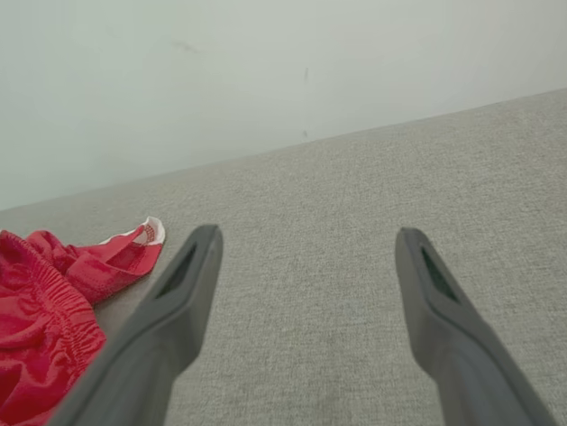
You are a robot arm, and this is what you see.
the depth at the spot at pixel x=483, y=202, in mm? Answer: about 265 mm
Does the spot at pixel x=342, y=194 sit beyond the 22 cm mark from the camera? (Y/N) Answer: Y
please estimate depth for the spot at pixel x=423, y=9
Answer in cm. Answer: about 55.3 cm
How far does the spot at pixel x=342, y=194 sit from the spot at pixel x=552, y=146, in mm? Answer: about 149 mm
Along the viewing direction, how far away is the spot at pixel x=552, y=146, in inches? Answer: about 11.5 in
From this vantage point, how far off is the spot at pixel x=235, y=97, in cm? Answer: about 67.0 cm
